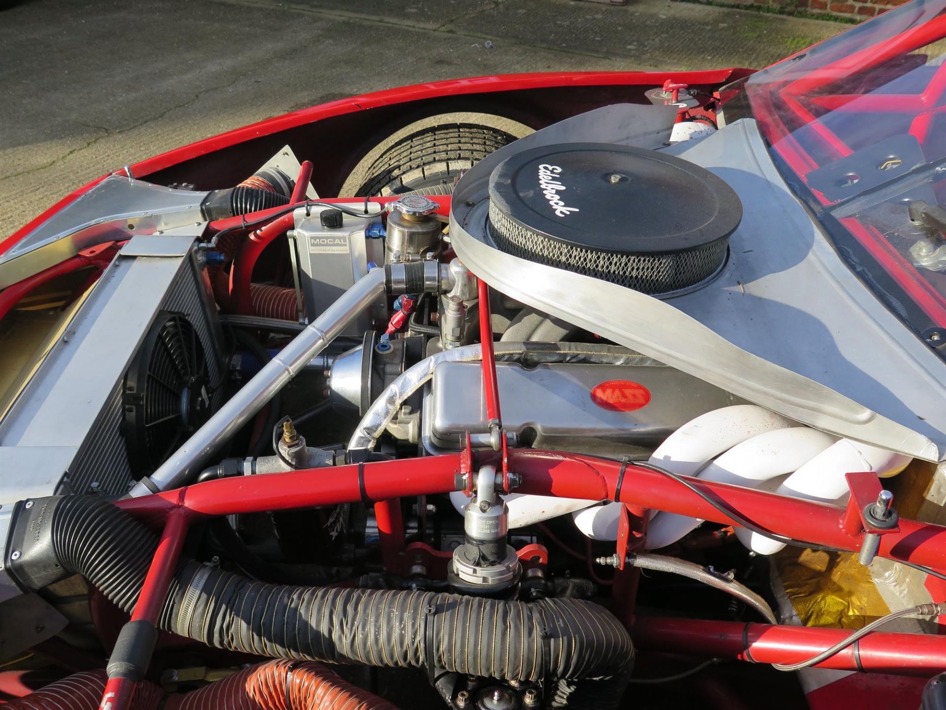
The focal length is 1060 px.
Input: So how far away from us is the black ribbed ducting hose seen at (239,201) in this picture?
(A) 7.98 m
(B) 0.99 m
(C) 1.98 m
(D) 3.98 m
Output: C
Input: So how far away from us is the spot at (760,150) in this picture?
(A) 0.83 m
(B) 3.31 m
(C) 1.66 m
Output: C
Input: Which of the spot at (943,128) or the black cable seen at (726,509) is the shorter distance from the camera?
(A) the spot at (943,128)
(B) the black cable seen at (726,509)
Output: B
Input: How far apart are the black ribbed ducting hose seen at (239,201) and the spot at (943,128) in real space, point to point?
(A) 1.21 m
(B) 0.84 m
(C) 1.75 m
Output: A
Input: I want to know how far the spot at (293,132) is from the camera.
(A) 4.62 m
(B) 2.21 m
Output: B
